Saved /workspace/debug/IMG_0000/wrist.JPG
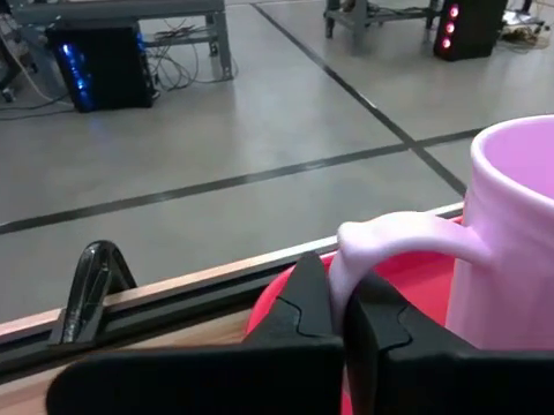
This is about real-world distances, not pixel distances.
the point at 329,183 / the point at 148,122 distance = 4.2 feet.
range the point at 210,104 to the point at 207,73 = 1.8 feet.
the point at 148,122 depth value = 7.9 feet.
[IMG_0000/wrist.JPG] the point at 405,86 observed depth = 8.7 feet.
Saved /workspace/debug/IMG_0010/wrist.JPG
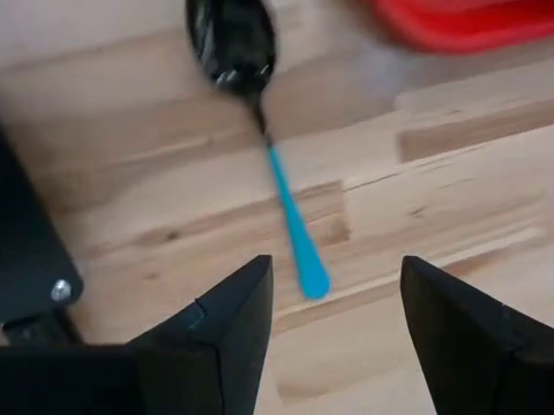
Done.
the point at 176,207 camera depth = 0.8 feet.
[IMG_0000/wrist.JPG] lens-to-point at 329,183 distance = 6.0 feet.
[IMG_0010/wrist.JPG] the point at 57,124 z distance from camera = 0.7 feet.
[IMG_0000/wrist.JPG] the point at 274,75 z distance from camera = 9.6 feet.
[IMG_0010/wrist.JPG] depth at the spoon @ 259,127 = 0.7 feet.
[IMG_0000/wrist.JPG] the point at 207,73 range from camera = 9.7 feet.
